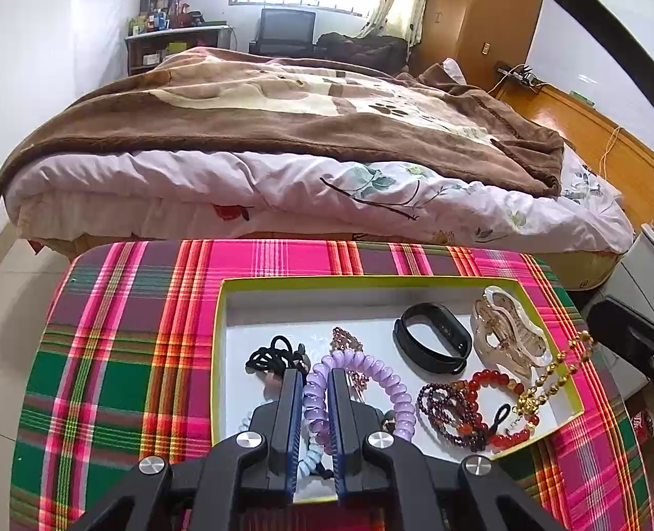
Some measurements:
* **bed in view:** True.
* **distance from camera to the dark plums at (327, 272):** No dark plums visible.
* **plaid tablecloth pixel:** (125, 347)
